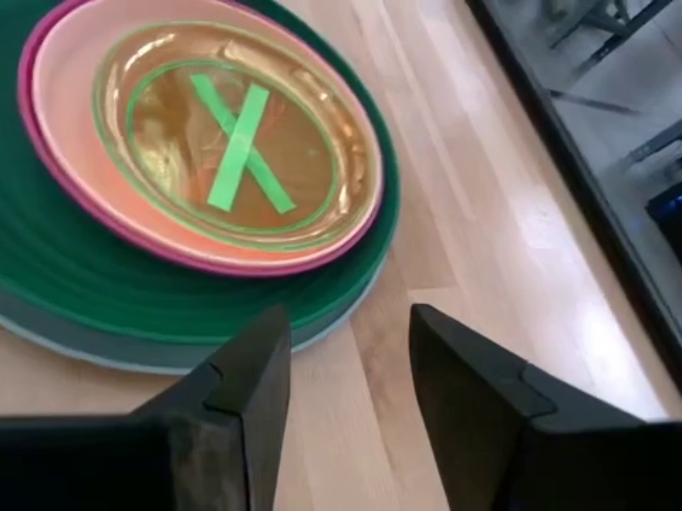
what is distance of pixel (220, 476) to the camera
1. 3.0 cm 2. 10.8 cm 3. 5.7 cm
3. 5.7 cm
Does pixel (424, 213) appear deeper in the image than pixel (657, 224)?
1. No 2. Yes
1. No
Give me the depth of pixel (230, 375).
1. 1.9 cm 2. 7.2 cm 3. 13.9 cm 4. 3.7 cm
2. 7.2 cm
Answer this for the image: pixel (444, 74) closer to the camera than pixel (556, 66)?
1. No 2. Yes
2. Yes
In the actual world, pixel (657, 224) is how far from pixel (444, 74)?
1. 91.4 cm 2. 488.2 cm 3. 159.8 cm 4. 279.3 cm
4. 279.3 cm
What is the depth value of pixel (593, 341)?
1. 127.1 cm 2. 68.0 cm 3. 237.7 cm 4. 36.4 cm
4. 36.4 cm
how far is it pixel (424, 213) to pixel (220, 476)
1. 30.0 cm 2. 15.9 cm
1. 30.0 cm
